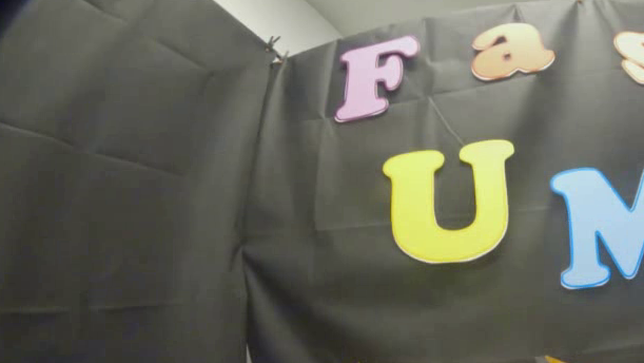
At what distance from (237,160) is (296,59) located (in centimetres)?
60.6

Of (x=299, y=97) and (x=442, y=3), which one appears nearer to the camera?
(x=299, y=97)

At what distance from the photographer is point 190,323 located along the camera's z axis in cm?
84.6

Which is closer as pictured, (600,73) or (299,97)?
(600,73)

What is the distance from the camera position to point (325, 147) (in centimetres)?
107.9

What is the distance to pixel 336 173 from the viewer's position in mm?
1003

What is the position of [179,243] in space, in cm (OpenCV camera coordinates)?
(-44.0, 18.5, 93.3)

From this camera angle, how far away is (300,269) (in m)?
0.949

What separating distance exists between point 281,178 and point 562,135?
33.52 inches

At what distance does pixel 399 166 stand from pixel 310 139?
367mm

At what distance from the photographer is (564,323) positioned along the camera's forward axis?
0.523 meters

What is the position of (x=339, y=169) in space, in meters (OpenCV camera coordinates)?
(0.052, -0.041, 1.003)

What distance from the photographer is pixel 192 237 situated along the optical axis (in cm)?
96.9

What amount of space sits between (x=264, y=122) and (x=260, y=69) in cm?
35.9

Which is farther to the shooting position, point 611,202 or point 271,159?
point 271,159

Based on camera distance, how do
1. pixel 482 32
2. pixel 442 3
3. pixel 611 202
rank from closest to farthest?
pixel 611 202 → pixel 482 32 → pixel 442 3

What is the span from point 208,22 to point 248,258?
1105 mm

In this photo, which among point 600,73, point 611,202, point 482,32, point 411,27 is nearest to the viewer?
point 611,202

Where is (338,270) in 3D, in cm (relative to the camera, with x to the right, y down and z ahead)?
(3.8, 26.9, 88.0)

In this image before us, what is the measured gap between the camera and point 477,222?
2.325 ft

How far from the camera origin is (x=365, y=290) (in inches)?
32.33

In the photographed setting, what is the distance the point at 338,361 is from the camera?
32.30 inches

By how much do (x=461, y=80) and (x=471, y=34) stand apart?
26.1 cm
